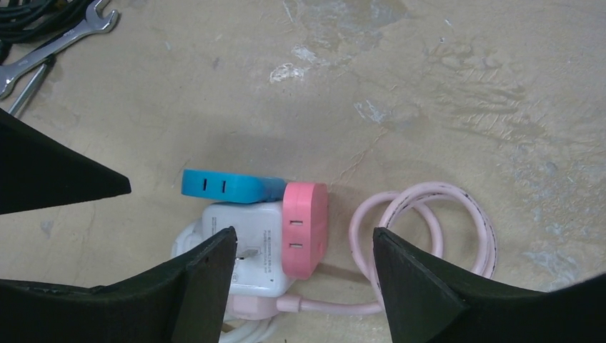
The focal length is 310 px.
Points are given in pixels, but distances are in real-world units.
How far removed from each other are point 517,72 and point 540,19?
0.038 metres

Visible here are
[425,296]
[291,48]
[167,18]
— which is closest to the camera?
[425,296]

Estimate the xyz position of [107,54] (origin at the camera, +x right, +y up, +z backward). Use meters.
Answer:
(-0.192, 0.115, -0.293)

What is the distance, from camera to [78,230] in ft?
0.958

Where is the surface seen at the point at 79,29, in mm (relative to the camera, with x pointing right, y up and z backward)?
(-222, 141, -297)

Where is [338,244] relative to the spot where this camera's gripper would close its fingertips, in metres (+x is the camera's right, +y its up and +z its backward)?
(0.024, -0.026, -0.085)

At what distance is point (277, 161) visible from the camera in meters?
0.248

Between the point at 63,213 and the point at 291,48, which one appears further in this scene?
the point at 63,213

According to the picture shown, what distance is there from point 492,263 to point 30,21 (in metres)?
0.453

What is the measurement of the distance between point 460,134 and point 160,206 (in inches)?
9.82

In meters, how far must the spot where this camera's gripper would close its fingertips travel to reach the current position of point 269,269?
0.051

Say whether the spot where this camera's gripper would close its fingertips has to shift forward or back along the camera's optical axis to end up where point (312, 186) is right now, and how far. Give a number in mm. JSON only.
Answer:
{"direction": "forward", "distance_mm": 30}

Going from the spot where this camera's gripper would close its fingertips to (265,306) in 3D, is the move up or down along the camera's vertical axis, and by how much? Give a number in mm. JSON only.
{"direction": "down", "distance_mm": 56}

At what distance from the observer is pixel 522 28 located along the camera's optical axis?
0.691 feet

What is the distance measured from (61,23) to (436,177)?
371mm

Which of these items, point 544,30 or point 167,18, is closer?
point 544,30

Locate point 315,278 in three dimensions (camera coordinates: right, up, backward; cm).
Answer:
(0.5, -7.8, -23.6)

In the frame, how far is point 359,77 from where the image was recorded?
23.5 centimetres

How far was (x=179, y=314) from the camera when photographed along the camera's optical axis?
0.267 ft

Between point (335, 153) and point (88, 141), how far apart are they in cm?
23.8

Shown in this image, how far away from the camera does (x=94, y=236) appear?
28.7 cm

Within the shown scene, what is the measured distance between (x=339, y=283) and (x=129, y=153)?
218mm

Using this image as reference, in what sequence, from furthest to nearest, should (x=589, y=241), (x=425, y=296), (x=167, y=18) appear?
(x=167, y=18)
(x=589, y=241)
(x=425, y=296)

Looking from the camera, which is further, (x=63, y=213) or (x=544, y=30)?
(x=63, y=213)

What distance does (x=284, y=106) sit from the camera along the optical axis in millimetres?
249

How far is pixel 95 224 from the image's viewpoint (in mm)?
287

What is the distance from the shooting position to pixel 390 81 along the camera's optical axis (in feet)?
0.754
